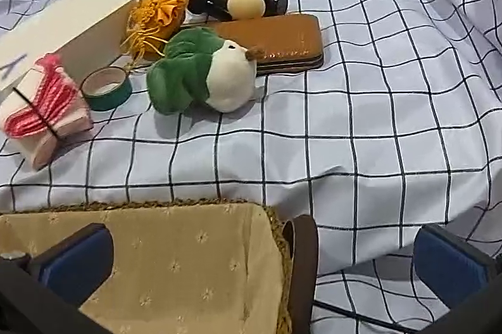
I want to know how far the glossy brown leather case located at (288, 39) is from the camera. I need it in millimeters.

around 432 mm

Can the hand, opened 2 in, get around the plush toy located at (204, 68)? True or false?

false

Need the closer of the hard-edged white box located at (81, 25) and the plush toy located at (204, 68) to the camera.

the plush toy

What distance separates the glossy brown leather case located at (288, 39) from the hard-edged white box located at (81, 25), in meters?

around 0.204 m

